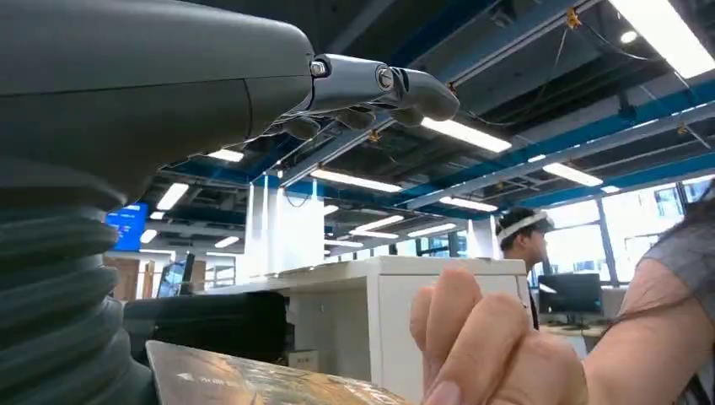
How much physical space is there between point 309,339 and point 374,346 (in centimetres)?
44.2

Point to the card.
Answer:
(253, 384)

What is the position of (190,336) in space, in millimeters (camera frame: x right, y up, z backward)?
(-237, -188, -520)

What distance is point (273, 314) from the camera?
599 mm

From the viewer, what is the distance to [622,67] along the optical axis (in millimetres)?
3172

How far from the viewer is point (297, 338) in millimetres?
696

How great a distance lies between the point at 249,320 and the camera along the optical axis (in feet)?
1.879

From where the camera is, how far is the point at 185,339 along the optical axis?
51.5cm

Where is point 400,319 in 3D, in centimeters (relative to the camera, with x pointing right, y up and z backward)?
(3.5, -9.3, -29.7)

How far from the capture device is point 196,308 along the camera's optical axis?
545 mm

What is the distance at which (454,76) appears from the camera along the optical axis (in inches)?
110.54

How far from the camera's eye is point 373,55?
2993mm
